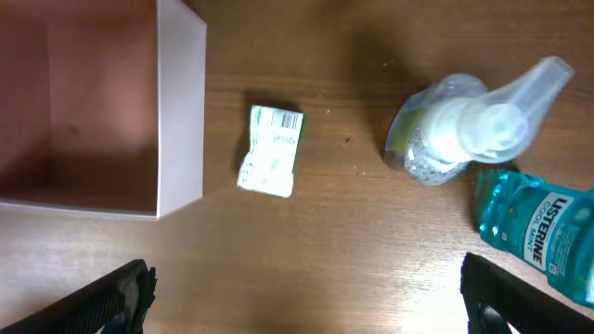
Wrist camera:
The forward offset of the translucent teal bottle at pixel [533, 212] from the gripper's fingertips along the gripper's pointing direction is 13.3 centimeters.
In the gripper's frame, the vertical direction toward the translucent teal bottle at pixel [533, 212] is down.
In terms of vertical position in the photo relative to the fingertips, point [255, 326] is further down.
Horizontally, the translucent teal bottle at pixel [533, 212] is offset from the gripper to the right.
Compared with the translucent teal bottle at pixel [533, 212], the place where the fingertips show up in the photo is lower.
